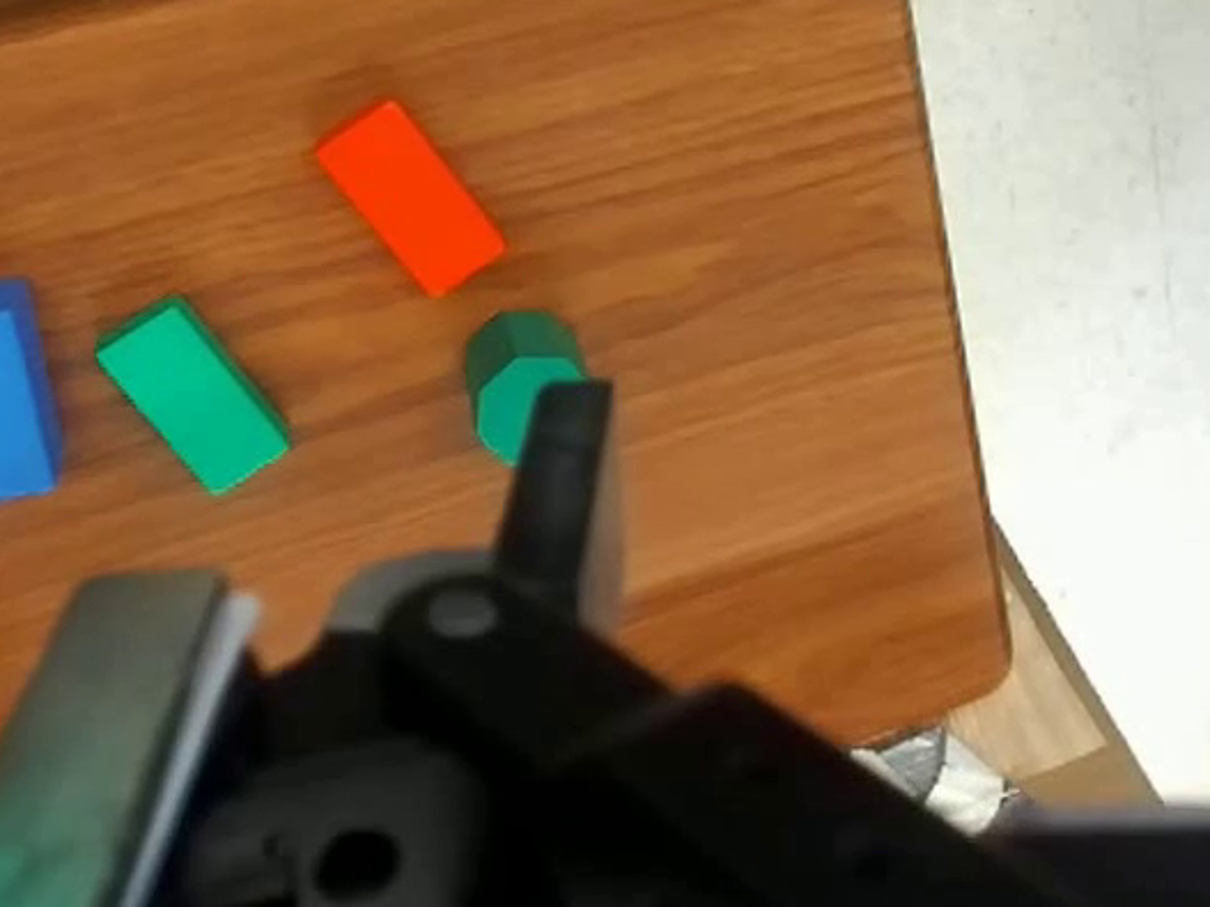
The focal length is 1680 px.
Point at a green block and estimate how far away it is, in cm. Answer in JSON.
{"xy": [168, 366], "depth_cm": 50.8}
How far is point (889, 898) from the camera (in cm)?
8.2
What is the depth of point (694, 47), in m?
0.538
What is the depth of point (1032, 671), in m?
0.641
